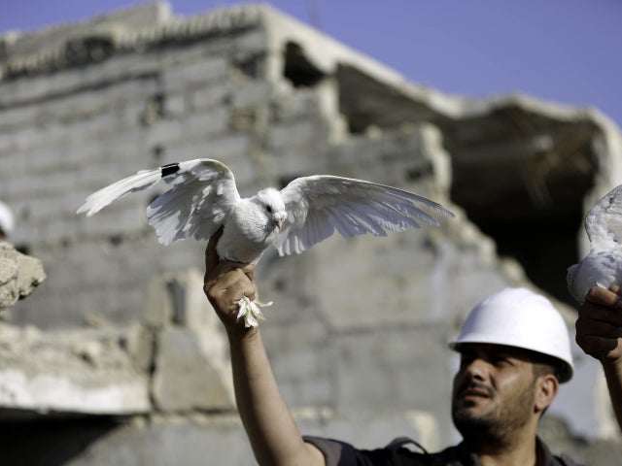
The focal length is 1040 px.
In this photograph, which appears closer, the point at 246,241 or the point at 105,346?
the point at 246,241

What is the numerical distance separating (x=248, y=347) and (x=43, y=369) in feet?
8.46

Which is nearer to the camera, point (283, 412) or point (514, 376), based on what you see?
point (283, 412)

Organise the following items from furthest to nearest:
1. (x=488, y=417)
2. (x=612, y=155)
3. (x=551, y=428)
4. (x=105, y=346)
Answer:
(x=612, y=155)
(x=551, y=428)
(x=105, y=346)
(x=488, y=417)

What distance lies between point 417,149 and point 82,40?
4.31m

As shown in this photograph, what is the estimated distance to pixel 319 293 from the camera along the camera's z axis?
9.64m

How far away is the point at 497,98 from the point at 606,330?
350 inches

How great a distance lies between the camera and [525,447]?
3589mm

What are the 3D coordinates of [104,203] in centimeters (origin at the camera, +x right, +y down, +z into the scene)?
(-54, -8, 273)

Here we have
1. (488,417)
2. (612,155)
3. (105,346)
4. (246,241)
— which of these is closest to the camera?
(246,241)

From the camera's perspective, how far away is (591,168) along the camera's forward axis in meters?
12.0

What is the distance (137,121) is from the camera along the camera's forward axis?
11.1 metres

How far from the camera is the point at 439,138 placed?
12.3 meters

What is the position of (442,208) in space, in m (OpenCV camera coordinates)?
(0.36, -0.07, 2.84)

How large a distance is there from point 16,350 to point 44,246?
6.31 meters

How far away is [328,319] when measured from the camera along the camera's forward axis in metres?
9.56

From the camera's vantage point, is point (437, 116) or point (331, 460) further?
point (437, 116)

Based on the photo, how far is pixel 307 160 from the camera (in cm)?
991

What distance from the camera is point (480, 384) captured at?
3574 mm

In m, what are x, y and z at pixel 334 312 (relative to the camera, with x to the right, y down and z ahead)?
(0.22, 0.73, 9.55)

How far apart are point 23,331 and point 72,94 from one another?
20.1 ft

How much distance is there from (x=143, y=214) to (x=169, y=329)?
4.91m

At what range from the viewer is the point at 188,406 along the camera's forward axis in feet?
18.8
